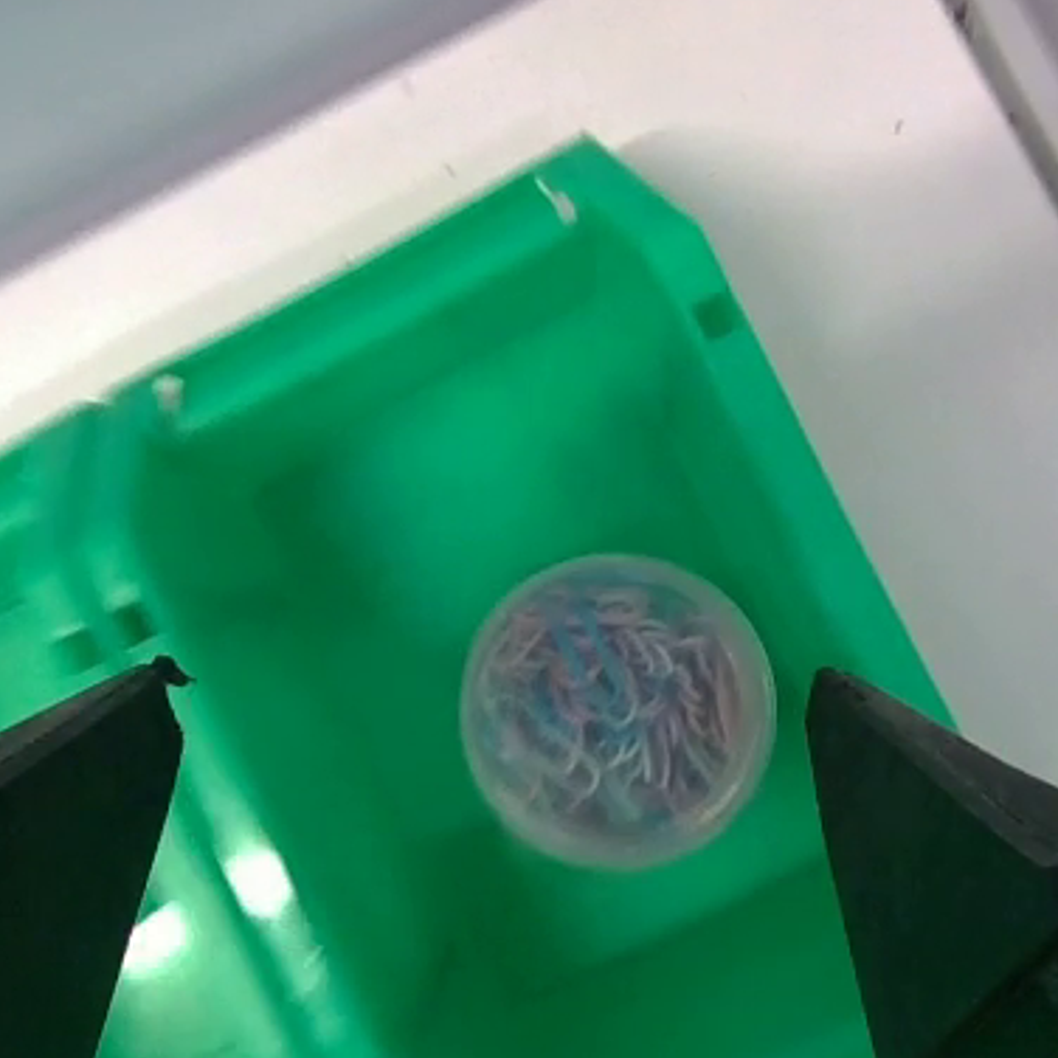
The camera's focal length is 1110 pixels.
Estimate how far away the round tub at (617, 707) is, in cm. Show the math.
True size ≈ 6.1 cm
Edge pixels: (460, 713), (775, 713)
Size in pixels = 775 - 460 = 315 px
Distance = focal length · true size / size in pixels = 1110 · 6.1 / 315 = 21.5 cm
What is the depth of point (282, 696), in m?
0.22
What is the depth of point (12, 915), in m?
0.10
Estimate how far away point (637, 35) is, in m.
0.26
